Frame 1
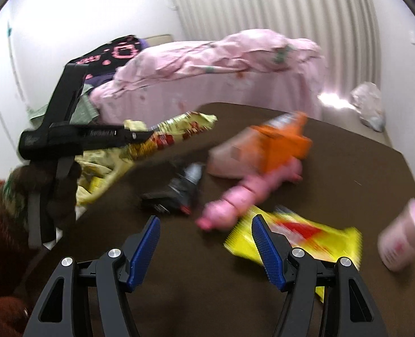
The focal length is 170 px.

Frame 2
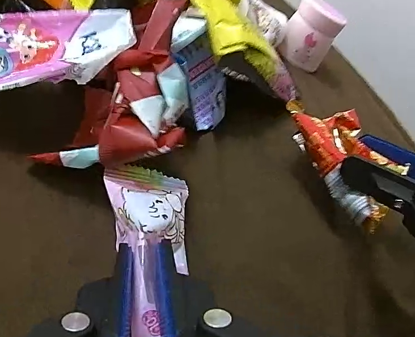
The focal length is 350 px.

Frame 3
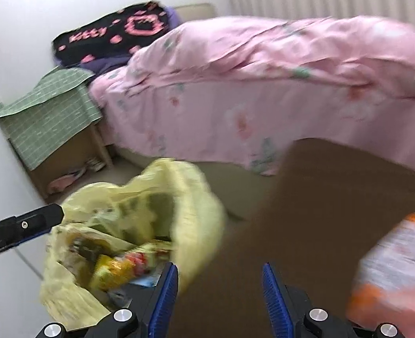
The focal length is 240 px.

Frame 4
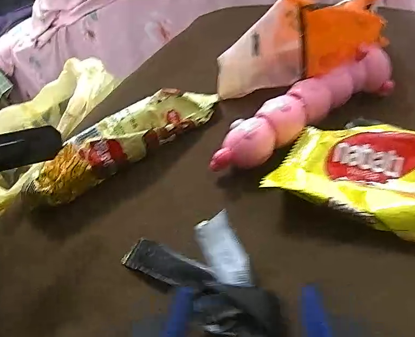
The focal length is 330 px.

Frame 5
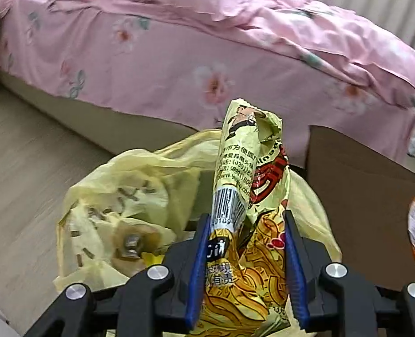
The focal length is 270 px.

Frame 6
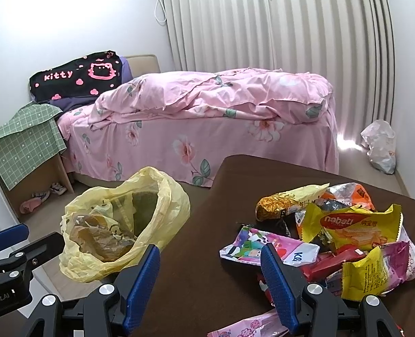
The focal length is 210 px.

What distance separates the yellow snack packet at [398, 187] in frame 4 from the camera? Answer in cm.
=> approximately 14.3 cm
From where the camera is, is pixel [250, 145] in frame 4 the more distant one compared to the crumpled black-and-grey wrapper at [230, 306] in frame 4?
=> yes
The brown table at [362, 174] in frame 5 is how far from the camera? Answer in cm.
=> approximately 37.7 cm
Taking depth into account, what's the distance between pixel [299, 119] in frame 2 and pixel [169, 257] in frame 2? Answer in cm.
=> approximately 13.0 cm
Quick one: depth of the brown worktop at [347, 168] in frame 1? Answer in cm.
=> approximately 21.2 cm
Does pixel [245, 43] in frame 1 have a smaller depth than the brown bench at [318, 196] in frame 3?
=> no
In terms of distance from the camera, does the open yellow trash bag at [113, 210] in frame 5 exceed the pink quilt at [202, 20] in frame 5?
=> no
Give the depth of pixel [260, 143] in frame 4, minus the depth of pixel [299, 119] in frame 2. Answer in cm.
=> -3.0 cm
